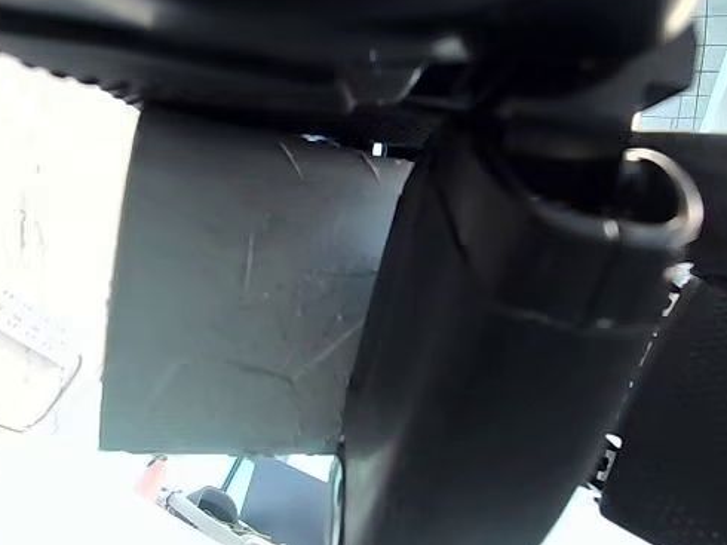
The spot at (209,137) — depth (cm)?
Answer: approximately 7.1cm
The spot at (714,208) — depth (cm)?
Answer: approximately 7.8cm
The spot at (287,204) — depth (cm)?
Answer: approximately 7.4cm
The spot at (119,272) — depth (cm)?
Answer: approximately 7.0cm
The spot at (708,340) — depth (cm)?
Answer: approximately 13.3cm
